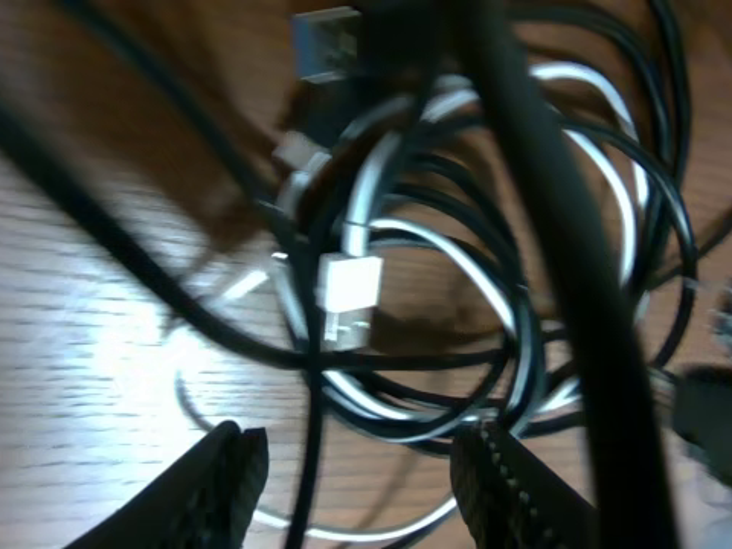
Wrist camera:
the spot at (98,458) vs the spot at (356,221) farther	The spot at (98,458).
the spot at (346,453) / the spot at (229,348) distance	7 cm.
the spot at (166,298) / the spot at (719,456) distance	13 cm.
farther object (the spot at (166,298) | the spot at (719,456))	The spot at (166,298).
est. distance the spot at (356,221) to the spot at (520,314)	5 cm.
distance camera to the spot at (346,453)	18 cm.
the spot at (520,314) z-depth	13 cm.
